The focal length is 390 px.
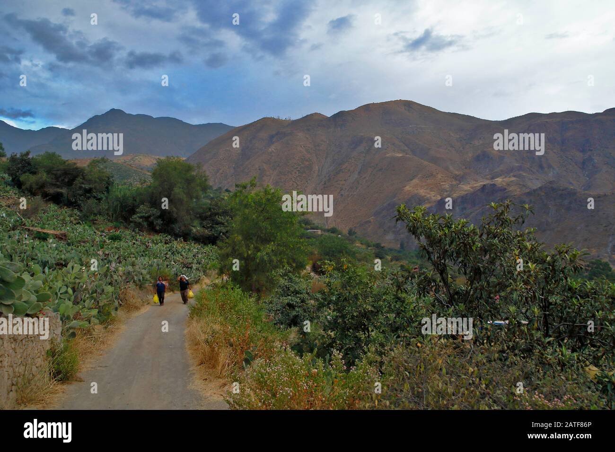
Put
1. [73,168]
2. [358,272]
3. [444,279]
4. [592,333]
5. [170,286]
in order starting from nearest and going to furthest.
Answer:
[592,333] < [444,279] < [358,272] < [170,286] < [73,168]

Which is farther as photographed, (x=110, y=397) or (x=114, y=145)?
(x=114, y=145)

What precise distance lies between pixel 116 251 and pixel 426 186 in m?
59.9

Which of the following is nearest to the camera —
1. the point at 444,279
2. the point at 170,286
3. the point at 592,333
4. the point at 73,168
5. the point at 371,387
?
the point at 371,387

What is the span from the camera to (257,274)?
17016mm

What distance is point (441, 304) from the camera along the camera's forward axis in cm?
776

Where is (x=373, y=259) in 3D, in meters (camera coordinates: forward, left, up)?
(39.97, -6.77, -3.42)

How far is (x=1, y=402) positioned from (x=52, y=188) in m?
35.4

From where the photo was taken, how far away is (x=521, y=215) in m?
6.89

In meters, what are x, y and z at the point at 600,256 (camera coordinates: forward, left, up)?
(41.41, -31.10, -3.24)

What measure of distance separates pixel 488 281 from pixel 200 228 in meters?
32.1

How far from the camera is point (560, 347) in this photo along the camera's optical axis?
6.49 meters

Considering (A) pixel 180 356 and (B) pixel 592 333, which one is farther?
(A) pixel 180 356

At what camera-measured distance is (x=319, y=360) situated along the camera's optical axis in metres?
5.04

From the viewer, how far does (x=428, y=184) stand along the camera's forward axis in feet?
234

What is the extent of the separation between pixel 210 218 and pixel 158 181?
5.93 meters

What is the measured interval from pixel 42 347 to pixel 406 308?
687 cm

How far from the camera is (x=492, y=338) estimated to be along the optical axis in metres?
6.55

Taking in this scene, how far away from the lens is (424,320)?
24.5ft

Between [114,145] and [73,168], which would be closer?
[114,145]

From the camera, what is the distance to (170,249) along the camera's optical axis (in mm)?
27000

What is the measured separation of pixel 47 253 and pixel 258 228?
804 cm

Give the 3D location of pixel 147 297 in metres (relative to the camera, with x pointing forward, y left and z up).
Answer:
(16.70, 6.87, -3.07)
